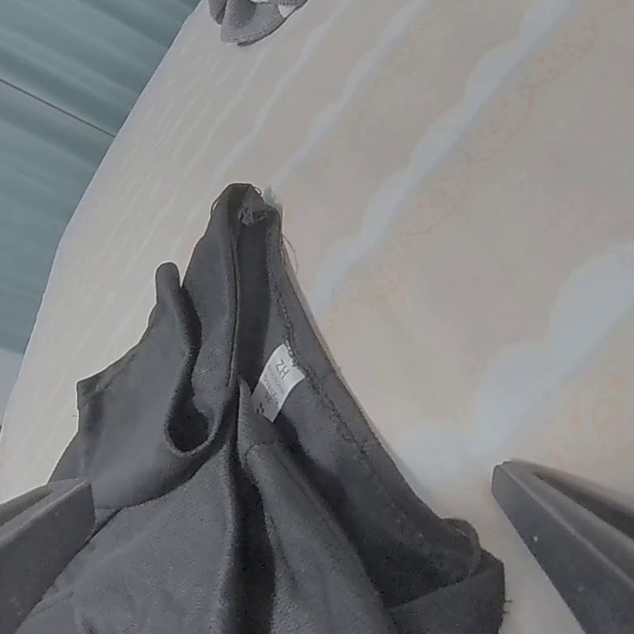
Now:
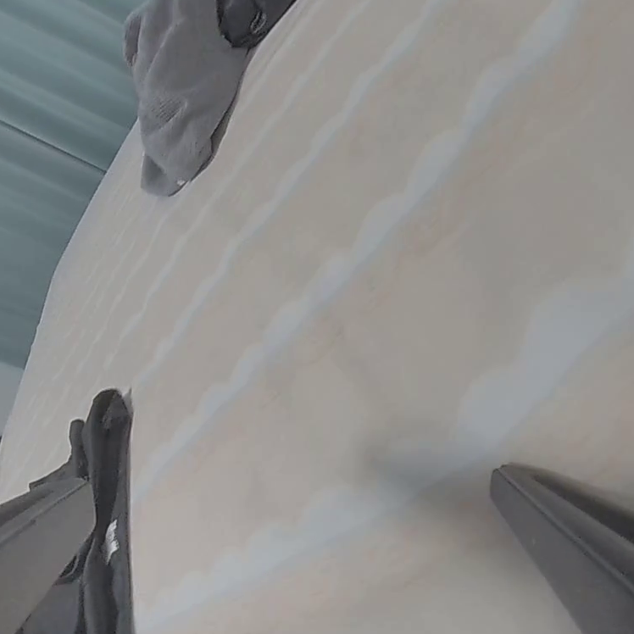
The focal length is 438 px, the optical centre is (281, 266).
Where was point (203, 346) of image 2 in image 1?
[431, 50]
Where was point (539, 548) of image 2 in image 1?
on the gripper
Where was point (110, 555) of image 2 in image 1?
[285, 394]
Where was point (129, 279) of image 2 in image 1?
[211, 132]
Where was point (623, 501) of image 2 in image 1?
on the gripper
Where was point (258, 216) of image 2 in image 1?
out of view
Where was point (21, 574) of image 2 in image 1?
on the gripper
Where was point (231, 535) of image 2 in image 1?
out of view
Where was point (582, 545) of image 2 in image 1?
on the gripper
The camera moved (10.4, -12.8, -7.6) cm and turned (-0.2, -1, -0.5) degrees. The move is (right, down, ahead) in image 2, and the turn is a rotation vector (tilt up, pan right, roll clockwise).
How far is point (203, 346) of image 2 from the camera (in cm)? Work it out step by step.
Same point in image 1: (431, 50)
Lens distortion: too large to triangulate
Depth ≈ 23.2 cm
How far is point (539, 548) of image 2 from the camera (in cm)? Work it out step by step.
Same point in image 1: it moves with the camera, so can't triangulate
Depth ≈ 6.5 cm
